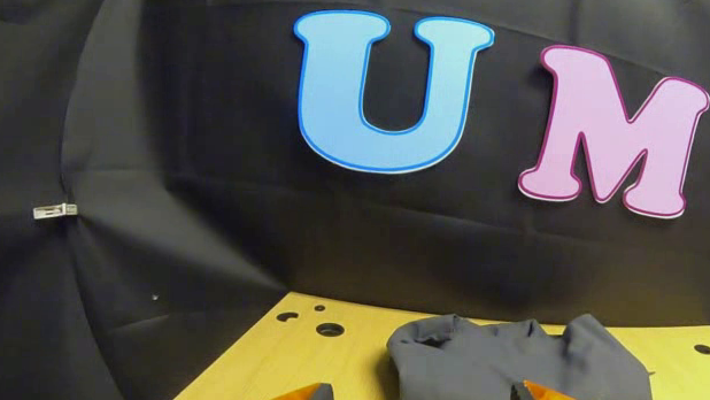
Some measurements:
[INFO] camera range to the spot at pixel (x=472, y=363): 454 mm.
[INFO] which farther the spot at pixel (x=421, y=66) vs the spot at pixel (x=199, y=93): The spot at pixel (x=199, y=93).
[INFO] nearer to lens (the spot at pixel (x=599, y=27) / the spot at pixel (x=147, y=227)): The spot at pixel (x=599, y=27).
